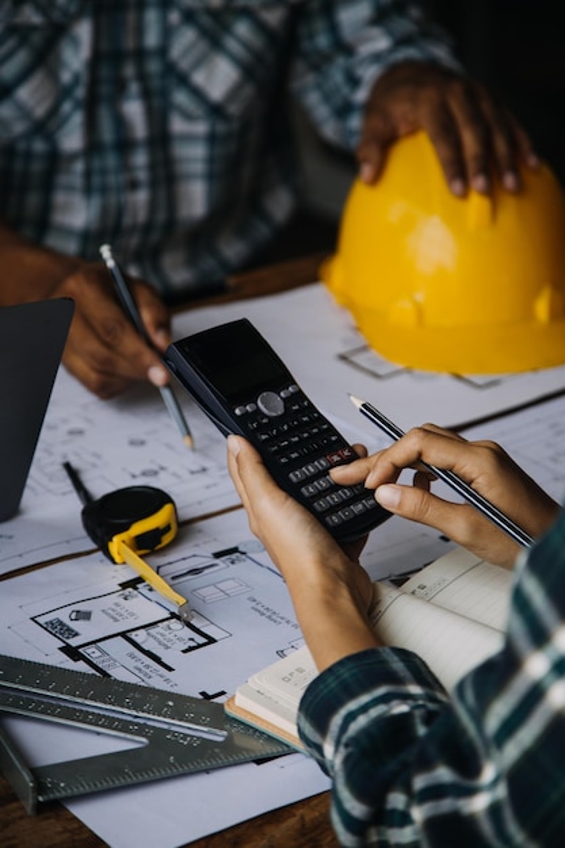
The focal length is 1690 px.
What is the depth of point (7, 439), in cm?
103.1
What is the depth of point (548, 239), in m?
1.29
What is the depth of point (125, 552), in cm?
101.2
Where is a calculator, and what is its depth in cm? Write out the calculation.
Pixel: (273, 421)
Edge pixels: (194, 335), (370, 527)
Size in pixels = √((370 - 194)² + (527 - 335)²) = 260 px
Actual size ≈ 15.0 cm
Depth = focal length · actual size / size in pixels = 1690 · 15.0 / 260 = 97.5 cm
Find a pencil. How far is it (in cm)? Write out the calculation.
Pixel: (147, 339)
Edge pixels: (103, 244), (193, 447)
Size in pixels = √((193 - 103)² + (447 - 244)²) = 222 px
Actual size ≈ 15.7 cm
Depth = focal length · actual size / size in pixels = 1690 · 15.7 / 222 = 119.5 cm
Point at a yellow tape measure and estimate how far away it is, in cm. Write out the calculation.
Pixel: (132, 528)
Edge pixels: (69, 462), (191, 617)
Size in pixels = √((191 - 69)² + (617 - 462)²) = 197 px
Actual size ≈ 11.9 cm
Depth = focal length · actual size / size in pixels = 1690 · 11.9 / 197 = 102.1 cm
